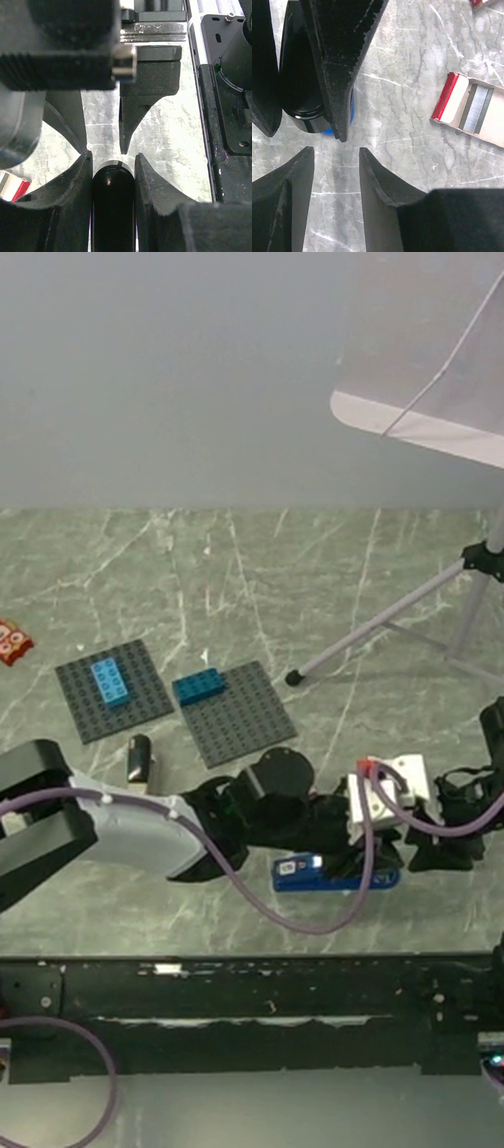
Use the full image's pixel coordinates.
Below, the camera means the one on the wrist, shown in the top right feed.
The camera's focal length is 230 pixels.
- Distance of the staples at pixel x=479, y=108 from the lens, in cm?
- From the lens, the staples at pixel x=479, y=108 is about 17.9 cm away.
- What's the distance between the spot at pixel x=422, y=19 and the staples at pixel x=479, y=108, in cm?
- The distance from the spot at pixel x=422, y=19 to the staples at pixel x=479, y=108 is 7.8 cm.
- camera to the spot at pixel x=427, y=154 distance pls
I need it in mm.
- From the viewpoint of this photo, the spot at pixel x=427, y=154 is 188 mm away.
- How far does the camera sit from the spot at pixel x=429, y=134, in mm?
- From the viewpoint of this photo, the spot at pixel x=429, y=134 is 187 mm away.
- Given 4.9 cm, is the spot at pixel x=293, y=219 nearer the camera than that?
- No.
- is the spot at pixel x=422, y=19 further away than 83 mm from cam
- Yes.
